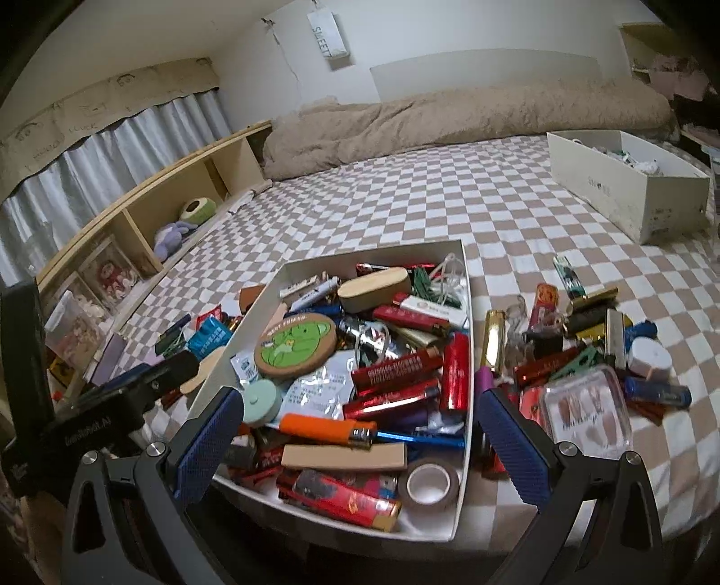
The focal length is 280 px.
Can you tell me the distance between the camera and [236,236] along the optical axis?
75.1 cm

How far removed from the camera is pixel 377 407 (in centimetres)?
20.5

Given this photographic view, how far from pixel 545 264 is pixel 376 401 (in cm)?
27.4

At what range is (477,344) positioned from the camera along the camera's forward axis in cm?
25.6

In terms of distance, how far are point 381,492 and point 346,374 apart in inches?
4.50

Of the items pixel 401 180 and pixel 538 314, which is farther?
pixel 401 180

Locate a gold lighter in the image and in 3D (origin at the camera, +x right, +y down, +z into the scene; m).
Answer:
[493, 342], at (0.124, 0.031, 0.243)

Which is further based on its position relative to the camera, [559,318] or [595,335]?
[559,318]

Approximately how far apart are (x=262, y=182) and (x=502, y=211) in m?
1.099

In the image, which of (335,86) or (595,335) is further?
(335,86)

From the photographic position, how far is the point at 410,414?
20.6 centimetres

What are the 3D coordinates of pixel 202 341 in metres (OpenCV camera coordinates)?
(-0.225, 0.044, 0.345)

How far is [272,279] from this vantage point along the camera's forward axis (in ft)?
1.285

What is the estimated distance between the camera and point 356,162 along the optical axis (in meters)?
0.989

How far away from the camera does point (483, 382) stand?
0.205 metres

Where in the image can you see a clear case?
[585,410]

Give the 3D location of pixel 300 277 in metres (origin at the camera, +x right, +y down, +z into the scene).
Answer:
(-0.094, -0.048, 0.411)

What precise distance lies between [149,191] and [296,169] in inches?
24.09

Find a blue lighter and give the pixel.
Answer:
[657, 389]

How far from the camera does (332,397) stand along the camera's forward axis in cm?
23.3
